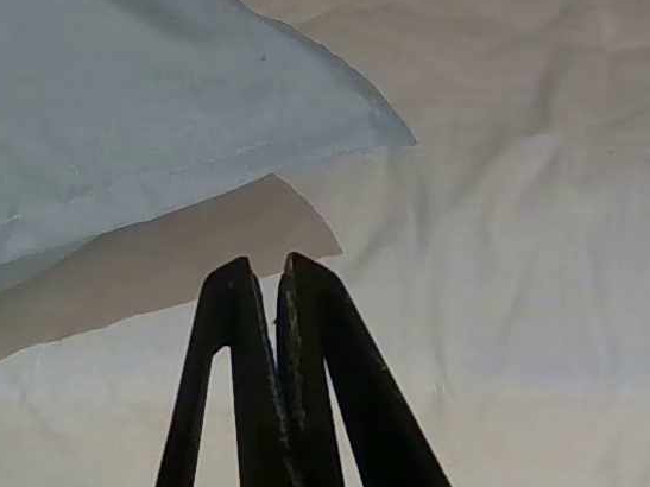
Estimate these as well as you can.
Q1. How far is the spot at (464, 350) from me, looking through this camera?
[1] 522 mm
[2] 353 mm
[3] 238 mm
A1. 2

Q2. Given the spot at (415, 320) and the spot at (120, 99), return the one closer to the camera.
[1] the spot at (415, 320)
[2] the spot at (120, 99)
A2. 2

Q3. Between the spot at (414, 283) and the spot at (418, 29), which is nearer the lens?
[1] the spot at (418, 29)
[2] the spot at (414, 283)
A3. 2

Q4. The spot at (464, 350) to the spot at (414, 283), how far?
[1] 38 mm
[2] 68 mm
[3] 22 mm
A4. 1

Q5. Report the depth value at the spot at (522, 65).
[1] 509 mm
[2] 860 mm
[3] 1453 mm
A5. 1

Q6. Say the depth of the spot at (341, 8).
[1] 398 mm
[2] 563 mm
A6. 2

